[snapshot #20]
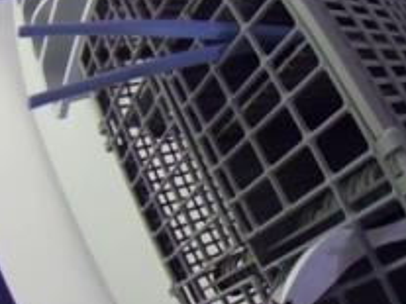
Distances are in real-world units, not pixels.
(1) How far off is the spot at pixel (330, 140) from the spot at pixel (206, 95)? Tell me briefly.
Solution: About 2.3 inches, straight-line.
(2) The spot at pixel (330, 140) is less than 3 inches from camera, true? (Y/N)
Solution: N
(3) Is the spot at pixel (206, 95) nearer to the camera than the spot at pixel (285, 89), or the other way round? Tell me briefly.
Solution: The spot at pixel (285, 89) is closer to the camera.
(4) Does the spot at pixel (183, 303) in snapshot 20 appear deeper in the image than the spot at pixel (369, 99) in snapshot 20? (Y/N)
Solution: Y
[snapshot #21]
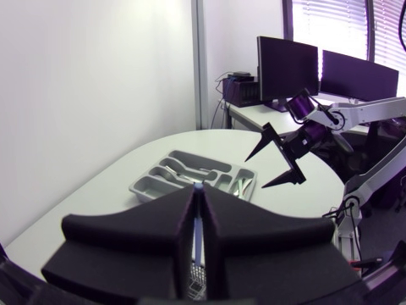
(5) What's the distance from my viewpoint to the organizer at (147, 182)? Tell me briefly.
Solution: Somewhere near 25.3 inches.
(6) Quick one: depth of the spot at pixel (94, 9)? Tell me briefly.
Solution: Roughly 20.0 inches.
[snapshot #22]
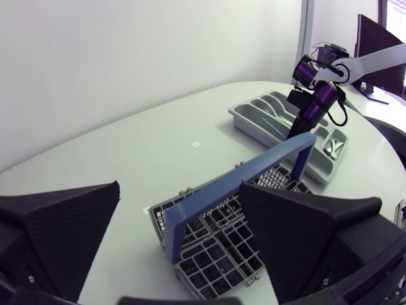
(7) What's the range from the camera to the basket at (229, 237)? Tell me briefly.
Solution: Maybe 8.5 inches.
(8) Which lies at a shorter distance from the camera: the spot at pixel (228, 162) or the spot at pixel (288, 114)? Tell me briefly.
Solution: Going with the spot at pixel (228, 162).
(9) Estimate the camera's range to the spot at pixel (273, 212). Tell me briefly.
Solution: 3.2 inches or so.
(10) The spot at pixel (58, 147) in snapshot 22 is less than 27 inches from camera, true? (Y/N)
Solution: Y
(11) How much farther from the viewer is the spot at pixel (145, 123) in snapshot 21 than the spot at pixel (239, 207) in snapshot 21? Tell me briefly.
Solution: About 36.3 inches further away.
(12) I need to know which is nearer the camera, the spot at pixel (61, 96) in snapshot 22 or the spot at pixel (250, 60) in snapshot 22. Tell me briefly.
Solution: Pretty sure it's the spot at pixel (61, 96) in snapshot 22.
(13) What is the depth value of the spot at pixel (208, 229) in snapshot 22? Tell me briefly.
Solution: Its depth is about 8.7 inches.
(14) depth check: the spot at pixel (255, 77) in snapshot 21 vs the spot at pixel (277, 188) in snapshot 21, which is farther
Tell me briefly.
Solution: It's the spot at pixel (255, 77) in snapshot 21.
